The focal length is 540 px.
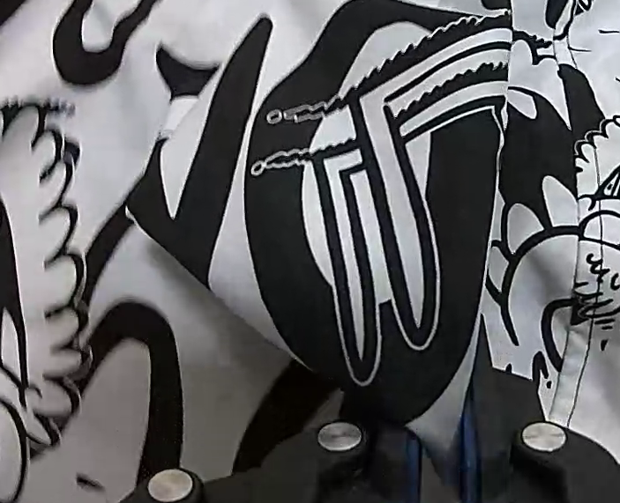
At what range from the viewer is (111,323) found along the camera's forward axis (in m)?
0.151

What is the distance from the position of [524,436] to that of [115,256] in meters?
0.126

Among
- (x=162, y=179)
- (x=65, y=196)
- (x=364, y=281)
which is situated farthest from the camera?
(x=65, y=196)

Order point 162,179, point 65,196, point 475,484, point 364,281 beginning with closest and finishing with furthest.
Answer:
point 475,484 < point 364,281 < point 162,179 < point 65,196

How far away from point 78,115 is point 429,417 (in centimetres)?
15.1

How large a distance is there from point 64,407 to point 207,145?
0.086 meters

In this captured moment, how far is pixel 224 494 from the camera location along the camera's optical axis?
0.245ft

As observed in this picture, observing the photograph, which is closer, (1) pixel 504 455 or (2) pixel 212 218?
(1) pixel 504 455

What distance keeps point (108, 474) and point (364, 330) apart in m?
0.092

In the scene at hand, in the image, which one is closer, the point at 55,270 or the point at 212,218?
the point at 212,218

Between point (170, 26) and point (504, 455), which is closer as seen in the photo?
point (504, 455)

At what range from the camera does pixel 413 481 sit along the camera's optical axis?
7.8 centimetres

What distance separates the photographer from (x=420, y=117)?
0.104m

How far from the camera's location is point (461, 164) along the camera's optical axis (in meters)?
0.099

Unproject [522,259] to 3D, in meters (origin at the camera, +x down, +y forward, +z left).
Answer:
(0.002, 0.117, -0.048)

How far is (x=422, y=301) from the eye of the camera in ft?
0.313

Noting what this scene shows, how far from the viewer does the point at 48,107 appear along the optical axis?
17.2 cm

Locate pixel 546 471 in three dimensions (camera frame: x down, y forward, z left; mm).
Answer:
(33, 69, -32)

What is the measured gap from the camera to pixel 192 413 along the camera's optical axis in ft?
0.478

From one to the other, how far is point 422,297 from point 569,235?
0.149 feet

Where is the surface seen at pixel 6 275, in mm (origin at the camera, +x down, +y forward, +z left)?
(9, 149, 95)

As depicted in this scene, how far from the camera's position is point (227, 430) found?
0.477 feet

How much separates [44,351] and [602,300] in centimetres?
15.1
